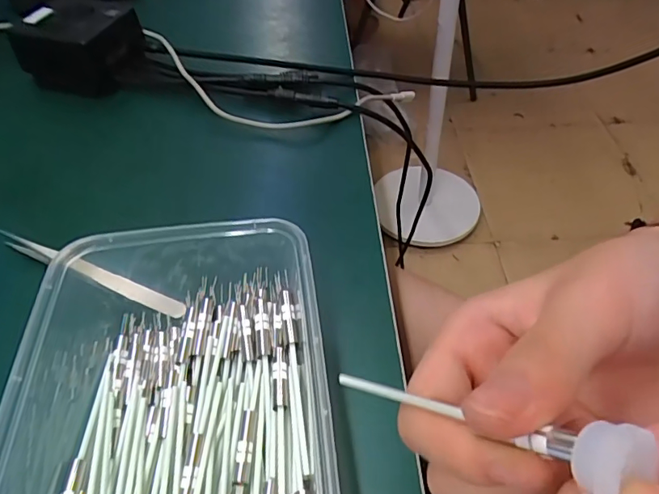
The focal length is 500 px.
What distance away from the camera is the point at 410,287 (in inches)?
23.54

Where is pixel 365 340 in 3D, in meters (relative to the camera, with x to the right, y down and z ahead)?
(0.020, 0.050, 0.265)

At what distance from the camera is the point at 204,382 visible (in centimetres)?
22.8

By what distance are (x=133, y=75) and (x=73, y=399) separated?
30.1 cm

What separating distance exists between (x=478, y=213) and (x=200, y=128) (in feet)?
3.751

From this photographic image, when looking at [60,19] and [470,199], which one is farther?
[470,199]

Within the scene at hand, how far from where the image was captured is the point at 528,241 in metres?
1.327

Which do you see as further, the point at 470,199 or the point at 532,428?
the point at 470,199

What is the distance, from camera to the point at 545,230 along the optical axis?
1.346m

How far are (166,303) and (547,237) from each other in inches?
49.61

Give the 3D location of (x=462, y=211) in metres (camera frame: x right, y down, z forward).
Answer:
(0.380, -0.101, 1.393)

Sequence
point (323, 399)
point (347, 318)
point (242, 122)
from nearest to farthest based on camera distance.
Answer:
point (323, 399)
point (347, 318)
point (242, 122)

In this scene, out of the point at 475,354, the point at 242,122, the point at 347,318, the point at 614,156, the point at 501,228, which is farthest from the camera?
the point at 614,156

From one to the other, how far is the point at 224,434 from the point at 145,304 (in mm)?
102

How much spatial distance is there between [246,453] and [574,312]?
0.136 metres

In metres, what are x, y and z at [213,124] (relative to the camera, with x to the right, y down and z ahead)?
(-0.090, -0.096, 0.392)

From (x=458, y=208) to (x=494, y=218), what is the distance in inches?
4.04

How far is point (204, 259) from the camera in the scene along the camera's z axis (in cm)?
26.8

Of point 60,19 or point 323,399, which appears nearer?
point 323,399

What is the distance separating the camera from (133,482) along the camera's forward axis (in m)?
0.206

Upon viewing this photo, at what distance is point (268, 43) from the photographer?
1.662 ft

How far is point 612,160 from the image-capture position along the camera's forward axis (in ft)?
5.252

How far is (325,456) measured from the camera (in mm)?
170
